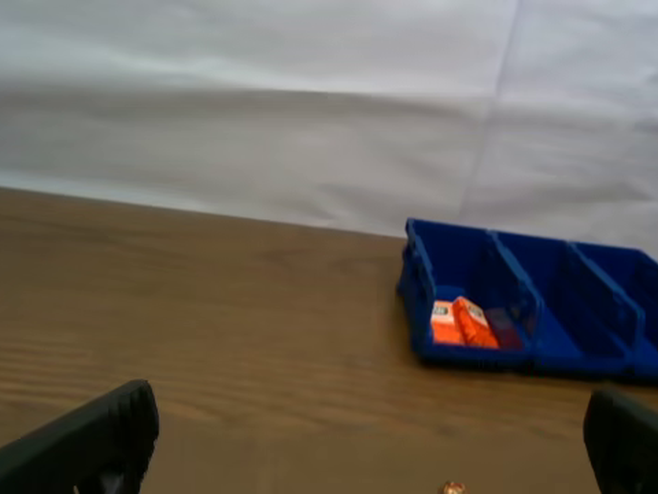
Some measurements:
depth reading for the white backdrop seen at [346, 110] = 56.0 centimeters
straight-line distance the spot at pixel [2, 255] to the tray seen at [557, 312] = 60.2 centimeters
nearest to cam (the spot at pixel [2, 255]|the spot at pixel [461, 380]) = the spot at pixel [461, 380]
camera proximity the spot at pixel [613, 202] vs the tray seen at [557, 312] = the tray seen at [557, 312]
